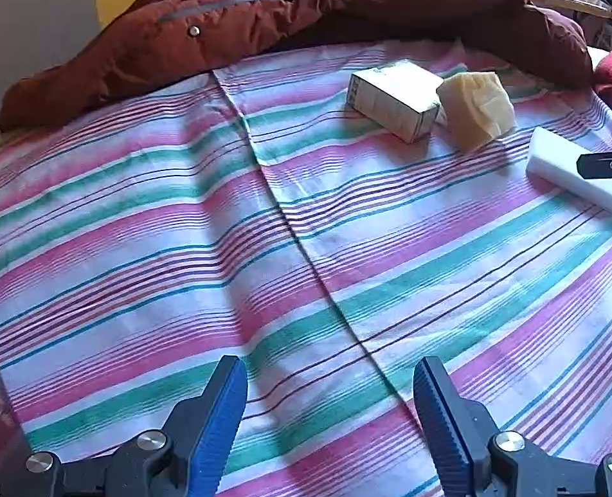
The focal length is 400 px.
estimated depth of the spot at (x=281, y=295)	21 cm
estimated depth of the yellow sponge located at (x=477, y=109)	26 cm
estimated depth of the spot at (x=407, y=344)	19 cm
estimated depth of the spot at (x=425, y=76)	33 cm
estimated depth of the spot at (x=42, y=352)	19 cm
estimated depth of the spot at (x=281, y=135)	30 cm
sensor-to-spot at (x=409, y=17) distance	39 cm
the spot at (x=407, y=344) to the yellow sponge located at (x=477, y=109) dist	18 cm
